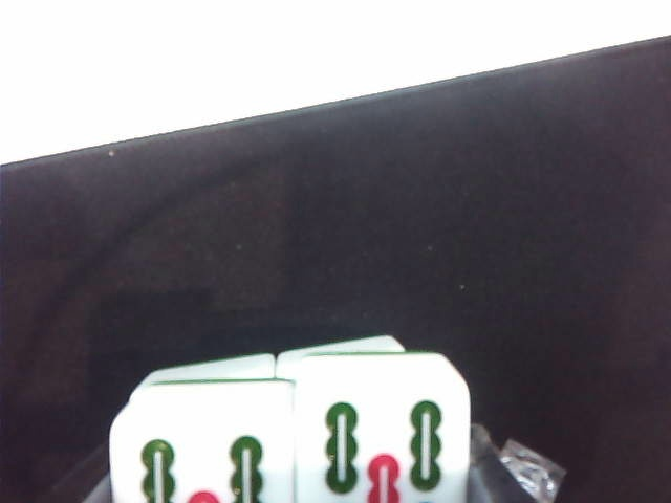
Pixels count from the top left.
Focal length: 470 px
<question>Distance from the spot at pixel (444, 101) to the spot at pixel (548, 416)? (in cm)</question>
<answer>9.8 cm</answer>
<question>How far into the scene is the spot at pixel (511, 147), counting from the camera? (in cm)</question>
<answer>13.9 cm</answer>
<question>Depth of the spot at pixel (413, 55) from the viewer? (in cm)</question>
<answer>13.7 cm</answer>
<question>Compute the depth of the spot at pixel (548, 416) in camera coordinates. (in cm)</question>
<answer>14.3 cm</answer>
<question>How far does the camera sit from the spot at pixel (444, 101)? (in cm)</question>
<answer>13.6 cm</answer>
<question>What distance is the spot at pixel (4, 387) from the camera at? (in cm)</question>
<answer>12.4 cm</answer>
